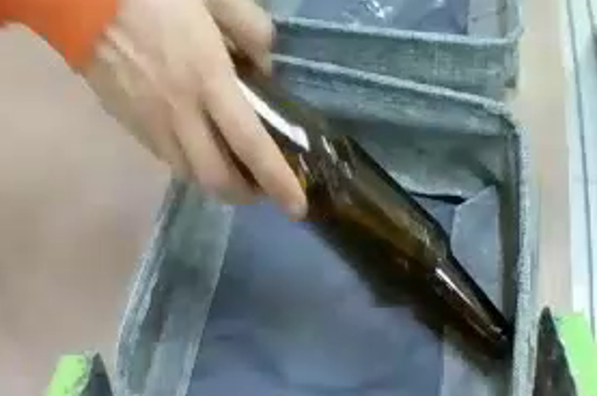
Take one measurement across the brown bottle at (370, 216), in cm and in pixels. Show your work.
Real size ≈ 4.6 cm
Edges: (352, 236), (400, 186)
Apparent size = √((400 - 352)² + (236 - 186)²) = 69 px
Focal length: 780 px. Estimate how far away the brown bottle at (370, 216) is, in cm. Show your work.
Distance from the camera = focal length × real size / apparent size = 780 × 4.6 / 69 = 52.0 cm
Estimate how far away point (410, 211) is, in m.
0.50
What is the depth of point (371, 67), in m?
0.59
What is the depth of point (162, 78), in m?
0.37
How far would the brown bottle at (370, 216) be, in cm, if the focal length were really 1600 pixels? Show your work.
Distance from the camera = focal length × real size / apparent size = 1600 × 4.6 / 69 = 106.7 cm
